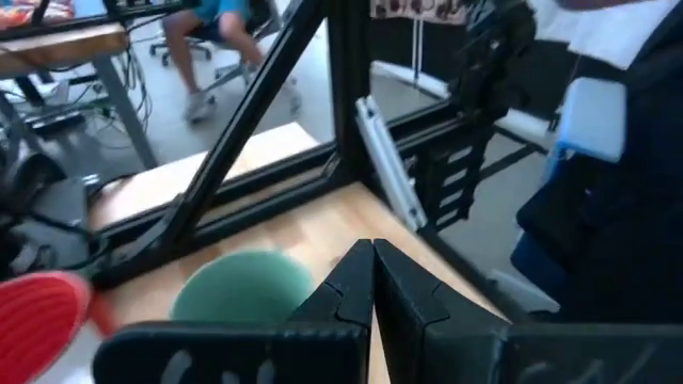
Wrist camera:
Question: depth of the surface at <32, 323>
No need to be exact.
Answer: Roughly 0.21 m from the viewpoint.

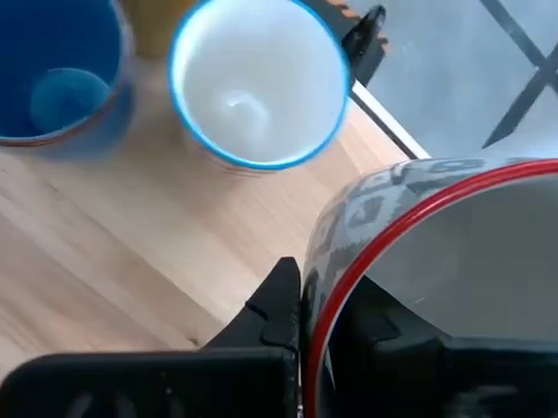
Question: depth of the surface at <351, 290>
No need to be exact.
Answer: Roughly 0.08 m from the viewpoint.

